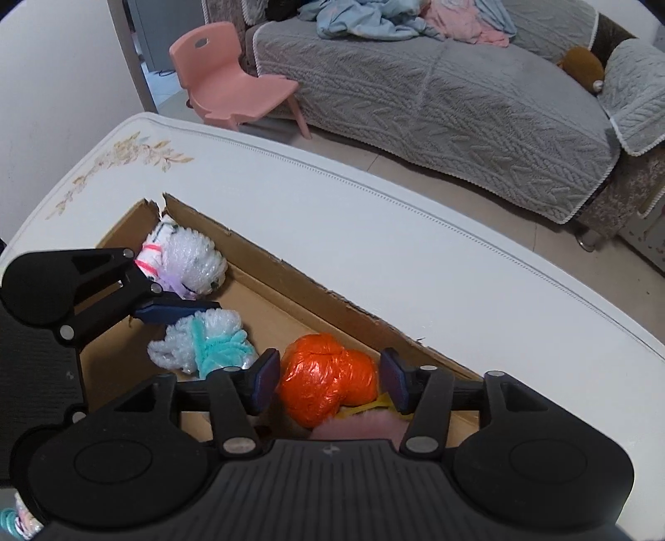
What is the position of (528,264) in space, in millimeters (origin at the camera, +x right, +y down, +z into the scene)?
(188, -25, 259)

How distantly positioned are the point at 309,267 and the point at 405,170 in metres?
0.730

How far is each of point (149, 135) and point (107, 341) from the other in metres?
0.328

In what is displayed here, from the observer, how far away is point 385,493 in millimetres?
45

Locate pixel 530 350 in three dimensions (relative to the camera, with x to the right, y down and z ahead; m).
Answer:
(0.164, 0.051, 0.220)

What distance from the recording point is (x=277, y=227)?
271 millimetres

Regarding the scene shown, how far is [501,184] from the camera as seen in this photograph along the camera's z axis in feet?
2.438

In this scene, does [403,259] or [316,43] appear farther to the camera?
[316,43]

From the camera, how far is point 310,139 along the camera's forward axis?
0.910 meters

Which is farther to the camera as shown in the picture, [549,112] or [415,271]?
[549,112]

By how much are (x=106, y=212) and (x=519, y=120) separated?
836 mm

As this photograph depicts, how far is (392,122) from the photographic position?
29.29 inches

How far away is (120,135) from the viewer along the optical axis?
14.16 inches

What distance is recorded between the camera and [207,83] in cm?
71.3

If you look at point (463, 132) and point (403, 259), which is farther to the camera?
point (463, 132)

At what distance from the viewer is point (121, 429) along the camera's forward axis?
53 millimetres

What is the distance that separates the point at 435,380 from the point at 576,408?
8.66 inches

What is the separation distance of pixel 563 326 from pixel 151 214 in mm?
366

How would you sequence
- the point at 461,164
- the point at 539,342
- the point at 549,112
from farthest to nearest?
the point at 461,164, the point at 549,112, the point at 539,342

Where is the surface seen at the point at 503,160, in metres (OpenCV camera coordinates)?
(0.442, -0.343, 0.676)

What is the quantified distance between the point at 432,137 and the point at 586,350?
27.16 inches

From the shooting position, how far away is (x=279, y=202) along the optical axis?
0.935ft

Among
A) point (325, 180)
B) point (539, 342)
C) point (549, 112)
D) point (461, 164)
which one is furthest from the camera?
point (461, 164)
